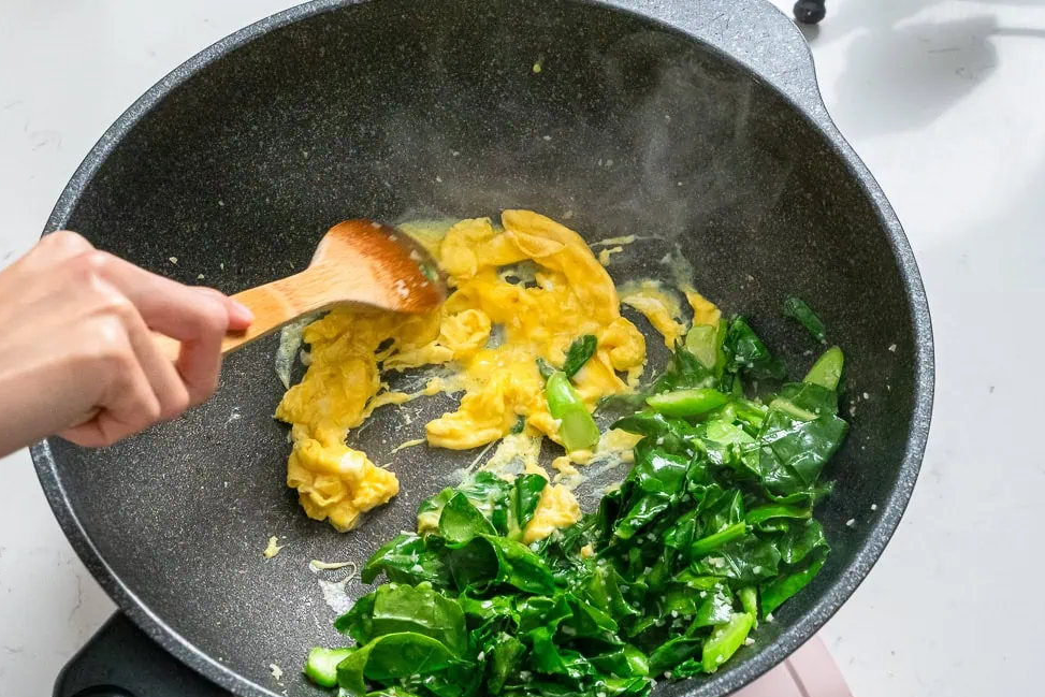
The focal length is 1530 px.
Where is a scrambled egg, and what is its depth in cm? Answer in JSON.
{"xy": [477, 350], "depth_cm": 60.3}
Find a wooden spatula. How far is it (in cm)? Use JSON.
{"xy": [344, 281], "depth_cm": 55.7}
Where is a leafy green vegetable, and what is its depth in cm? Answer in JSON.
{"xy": [611, 562], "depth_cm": 52.5}
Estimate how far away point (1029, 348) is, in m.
0.590
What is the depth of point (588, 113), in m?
0.584
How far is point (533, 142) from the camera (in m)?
0.599
